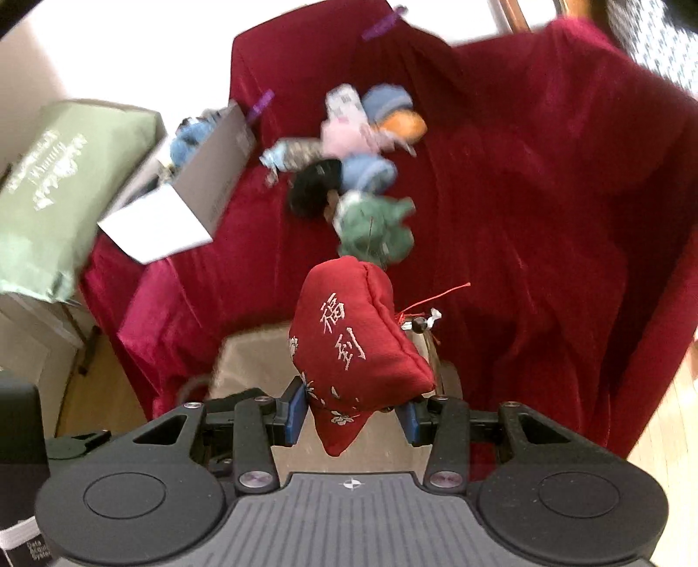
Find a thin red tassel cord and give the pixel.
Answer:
(441, 295)

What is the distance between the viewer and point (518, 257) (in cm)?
27.2

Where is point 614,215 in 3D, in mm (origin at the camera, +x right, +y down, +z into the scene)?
(286, -96, 251)

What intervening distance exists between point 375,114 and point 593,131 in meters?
0.312

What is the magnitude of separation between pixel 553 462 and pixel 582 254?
28.1cm

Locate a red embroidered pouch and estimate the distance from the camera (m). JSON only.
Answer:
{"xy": [354, 345], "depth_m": 0.099}

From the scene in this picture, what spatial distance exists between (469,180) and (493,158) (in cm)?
5.7

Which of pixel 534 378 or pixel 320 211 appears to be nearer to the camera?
pixel 534 378

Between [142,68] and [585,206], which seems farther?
[142,68]

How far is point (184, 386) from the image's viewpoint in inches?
14.20

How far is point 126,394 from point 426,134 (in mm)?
1325

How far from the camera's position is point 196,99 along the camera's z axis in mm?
512

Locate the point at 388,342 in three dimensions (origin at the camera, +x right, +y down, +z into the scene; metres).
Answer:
(0.012, 0.011, 0.095)

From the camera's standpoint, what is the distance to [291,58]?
427mm

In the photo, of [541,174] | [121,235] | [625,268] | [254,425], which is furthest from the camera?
[121,235]

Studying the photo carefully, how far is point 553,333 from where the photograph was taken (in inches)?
9.29

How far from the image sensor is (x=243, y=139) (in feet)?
1.759

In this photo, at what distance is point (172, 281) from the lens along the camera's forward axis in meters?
0.418

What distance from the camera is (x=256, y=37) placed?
0.392m
